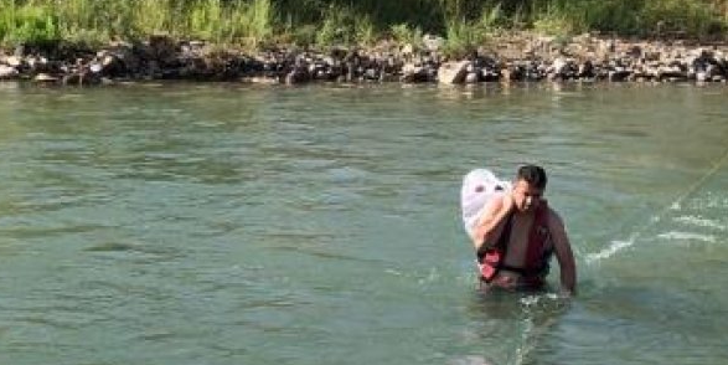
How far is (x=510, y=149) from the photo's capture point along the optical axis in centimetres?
1884

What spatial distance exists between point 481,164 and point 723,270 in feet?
18.8

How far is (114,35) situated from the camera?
1094 inches

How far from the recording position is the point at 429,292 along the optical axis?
37.4 feet

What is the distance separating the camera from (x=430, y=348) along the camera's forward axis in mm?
9918

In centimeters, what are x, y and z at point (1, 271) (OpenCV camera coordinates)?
(-282, 69, 1167)

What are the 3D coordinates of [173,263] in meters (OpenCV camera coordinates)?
(-1.55, 0.66, 12.16)

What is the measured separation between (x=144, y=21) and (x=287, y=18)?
2.96m

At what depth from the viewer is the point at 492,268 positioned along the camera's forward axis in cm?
1101

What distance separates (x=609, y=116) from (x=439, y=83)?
5.22m

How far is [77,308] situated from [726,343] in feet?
14.9

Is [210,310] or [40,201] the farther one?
[40,201]

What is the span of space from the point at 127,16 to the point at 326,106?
6.94 meters

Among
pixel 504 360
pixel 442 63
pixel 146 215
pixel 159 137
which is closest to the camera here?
pixel 504 360

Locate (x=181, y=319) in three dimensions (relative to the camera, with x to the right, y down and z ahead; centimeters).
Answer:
(-127, 96, 1046)

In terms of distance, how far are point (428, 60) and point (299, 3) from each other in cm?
364

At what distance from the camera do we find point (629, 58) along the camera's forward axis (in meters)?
29.2

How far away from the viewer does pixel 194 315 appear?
10572 millimetres

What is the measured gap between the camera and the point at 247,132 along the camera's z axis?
2002cm

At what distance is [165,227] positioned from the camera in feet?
44.5

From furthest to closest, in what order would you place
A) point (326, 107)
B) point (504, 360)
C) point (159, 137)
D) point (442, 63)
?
point (442, 63) > point (326, 107) > point (159, 137) > point (504, 360)

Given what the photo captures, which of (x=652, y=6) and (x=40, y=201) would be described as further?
(x=652, y=6)

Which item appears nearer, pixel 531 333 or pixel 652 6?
pixel 531 333
